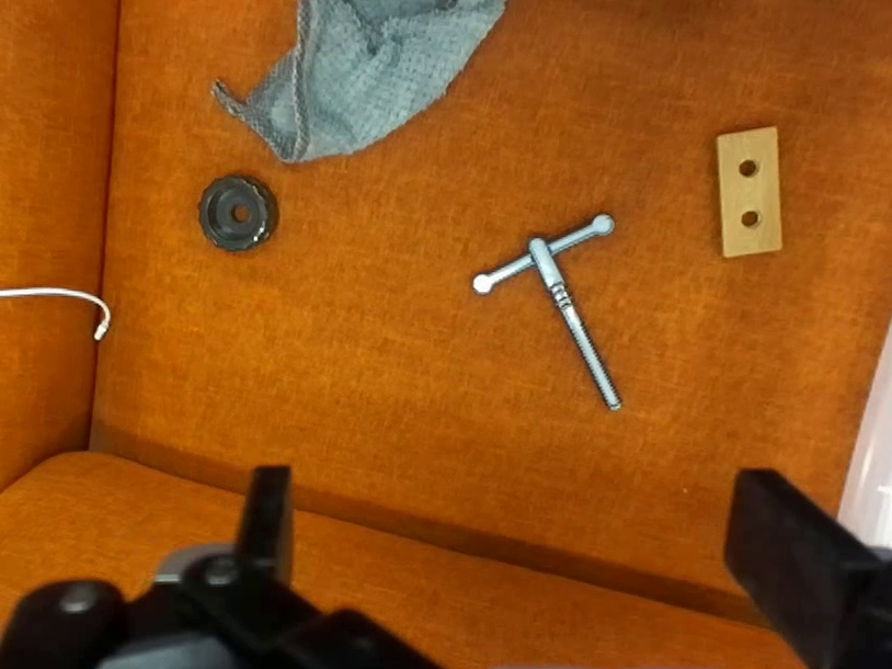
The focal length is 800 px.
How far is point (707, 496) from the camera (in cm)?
66.0
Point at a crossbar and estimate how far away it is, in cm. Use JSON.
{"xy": [515, 269], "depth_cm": 64.2}
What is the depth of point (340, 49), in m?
0.610
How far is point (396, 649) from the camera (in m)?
0.092
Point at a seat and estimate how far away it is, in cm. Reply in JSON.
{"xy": [366, 374], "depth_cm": 69.1}
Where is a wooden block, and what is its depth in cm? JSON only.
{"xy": [751, 192], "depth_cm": 58.4}
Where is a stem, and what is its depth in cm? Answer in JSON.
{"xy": [585, 348], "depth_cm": 64.5}
